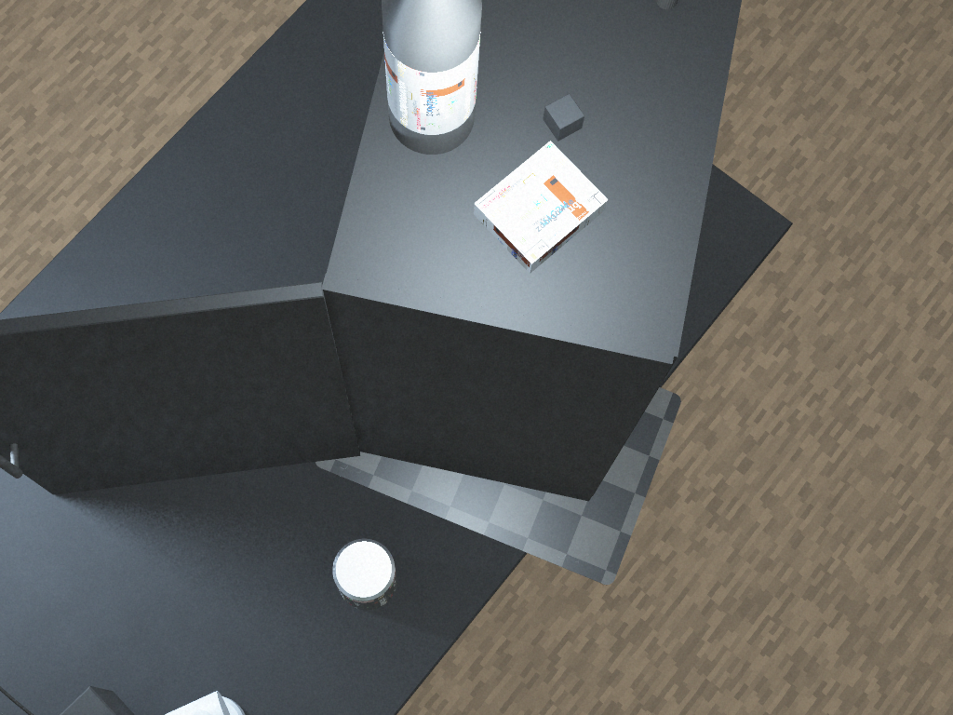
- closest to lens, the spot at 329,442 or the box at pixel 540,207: The box at pixel 540,207.
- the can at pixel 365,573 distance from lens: 1.63 m.
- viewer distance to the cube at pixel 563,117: 1.19 m.
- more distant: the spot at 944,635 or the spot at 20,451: The spot at 944,635.
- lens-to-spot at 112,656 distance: 1.70 m.
